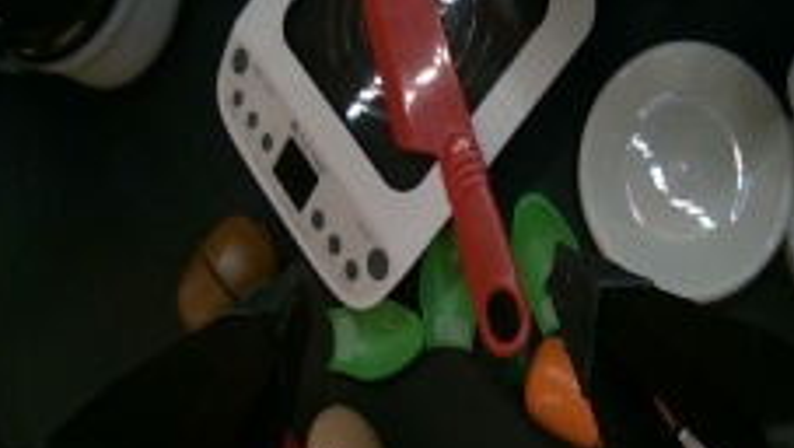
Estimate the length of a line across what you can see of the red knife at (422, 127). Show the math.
Actual size ≈ 3.7 cm
Opposite edges: (396, 135), (467, 116)
Size in pixels = √((467 - 396)² + (135 - 116)²) = 73 px
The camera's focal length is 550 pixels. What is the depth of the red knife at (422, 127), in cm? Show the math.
Distance from the camera = focal length × actual size / size in pixels = 550 × 3.7 / 73 = 27.9 cm
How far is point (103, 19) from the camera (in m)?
0.305
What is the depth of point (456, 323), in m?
0.292
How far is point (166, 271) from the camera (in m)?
0.346
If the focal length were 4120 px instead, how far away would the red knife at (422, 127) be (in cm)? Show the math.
Distance from the camera = focal length × actual size / size in pixels = 4120 × 3.7 / 73 = 208.8 cm
